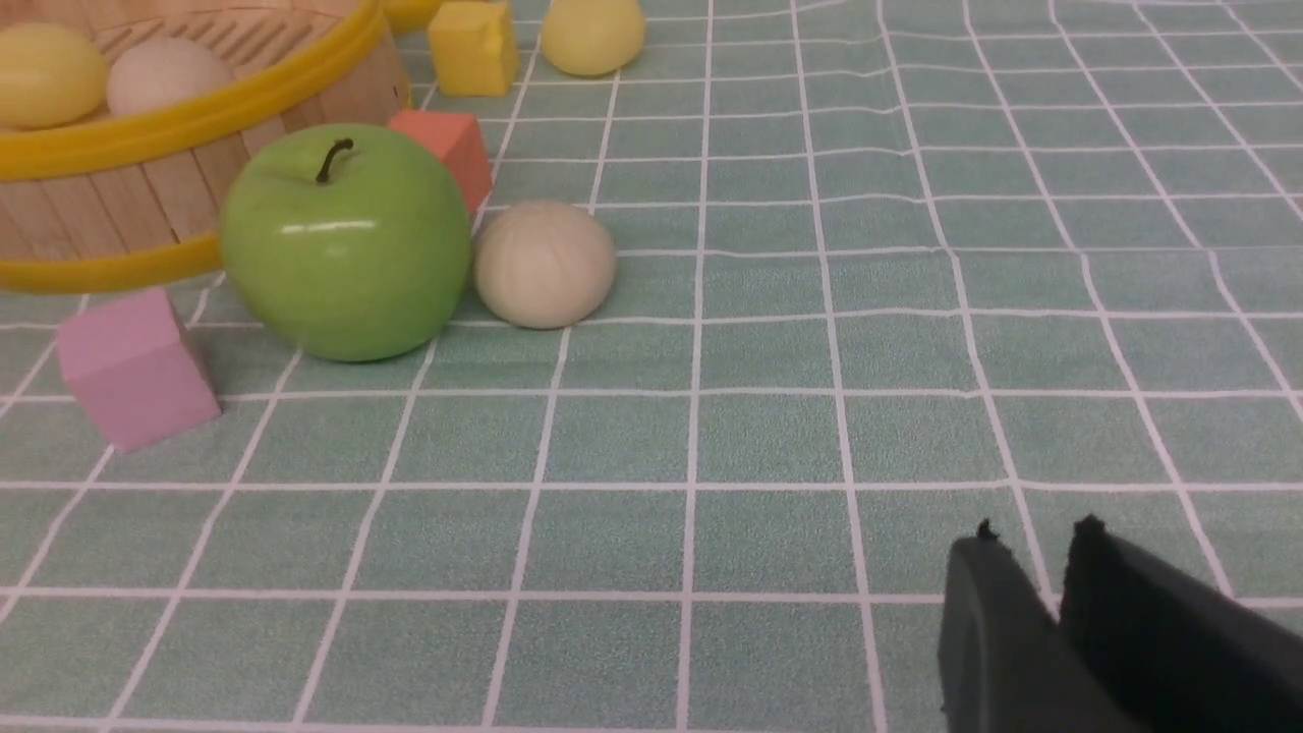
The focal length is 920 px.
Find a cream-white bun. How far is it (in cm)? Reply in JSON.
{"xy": [544, 265], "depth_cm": 33.0}
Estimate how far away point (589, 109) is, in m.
0.47
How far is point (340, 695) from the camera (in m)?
0.25
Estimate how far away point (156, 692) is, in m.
0.25
